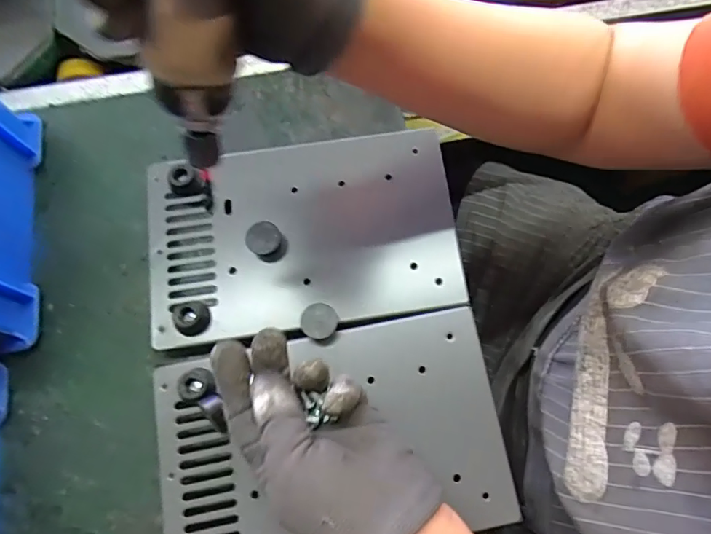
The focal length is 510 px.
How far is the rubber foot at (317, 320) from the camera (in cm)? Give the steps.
Edges: (319, 303), (319, 342)
Physical span: about 2.8 cm
Apparent span = 342 - 303 = 39 px
Depth = focal length * physical span / apparent span = 510 * 2.8 / 39 = 36.6 cm
